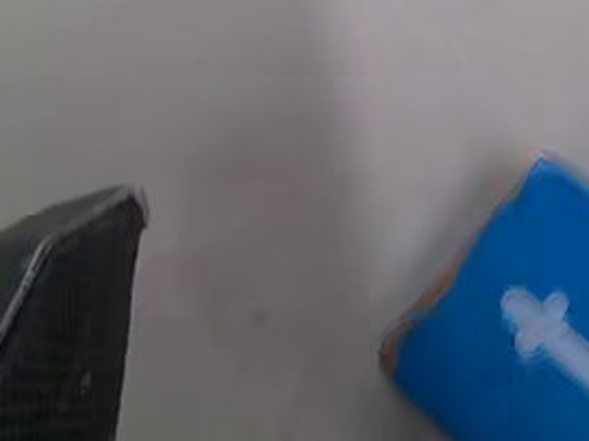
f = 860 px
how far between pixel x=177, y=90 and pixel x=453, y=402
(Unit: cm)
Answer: about 5.2 centimeters
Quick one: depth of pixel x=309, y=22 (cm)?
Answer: about 11.2 centimeters
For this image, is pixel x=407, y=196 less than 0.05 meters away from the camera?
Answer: no
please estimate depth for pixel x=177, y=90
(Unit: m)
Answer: about 0.112 meters
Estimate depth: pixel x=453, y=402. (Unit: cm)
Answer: about 9.3 centimeters
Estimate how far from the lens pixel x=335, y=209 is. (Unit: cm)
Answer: about 10.6 centimeters
